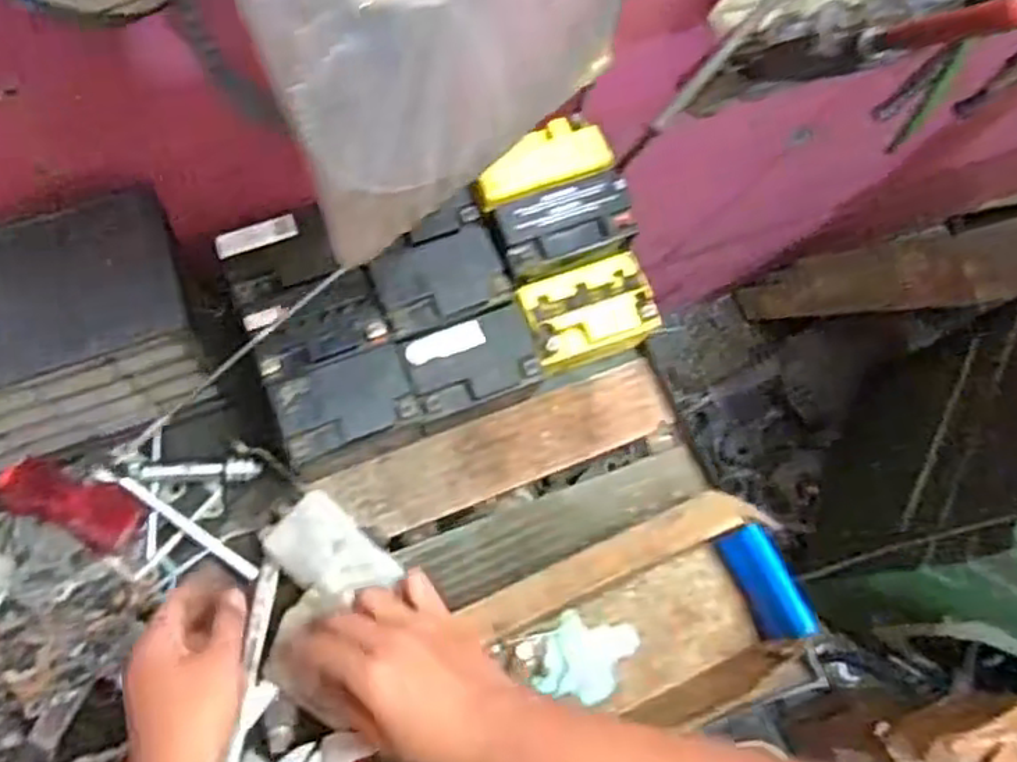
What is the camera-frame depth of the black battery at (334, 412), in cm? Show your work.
Opposite edges: (279, 436), (411, 389)
Physical size across the view: about 11.8 cm
Size in the image = sqrt((411 - 279)^2 + (436 - 389)^2) = 140 px
Focal length: about 820 px
Depth = focal length * physical size / size in the image = 820 * 11.8 / 140 = 69.1 cm
